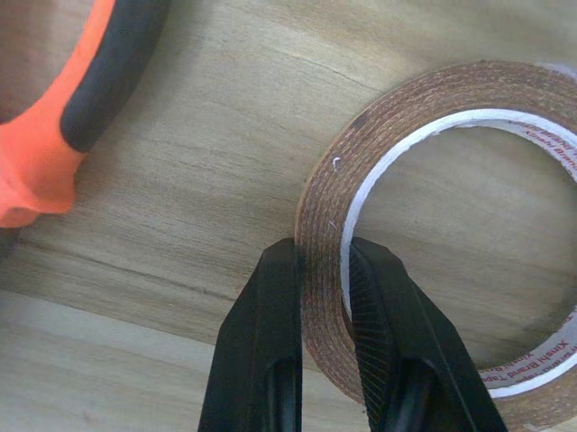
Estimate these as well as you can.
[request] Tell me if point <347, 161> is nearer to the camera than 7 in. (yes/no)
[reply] yes
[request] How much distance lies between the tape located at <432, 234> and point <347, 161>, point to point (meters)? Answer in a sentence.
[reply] In the real scene, the tape located at <432, 234> and point <347, 161> are separated by 0.037 m, point to point.
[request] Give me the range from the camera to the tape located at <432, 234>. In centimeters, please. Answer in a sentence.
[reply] The tape located at <432, 234> lies at roughly 10.6 cm from the camera.
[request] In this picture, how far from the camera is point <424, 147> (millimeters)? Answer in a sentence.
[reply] The camera sees point <424, 147> at a depth of 101 mm.
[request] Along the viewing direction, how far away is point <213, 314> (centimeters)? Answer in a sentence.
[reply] Point <213, 314> is at a depth of 10.7 cm.
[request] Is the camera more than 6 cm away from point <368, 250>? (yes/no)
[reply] yes
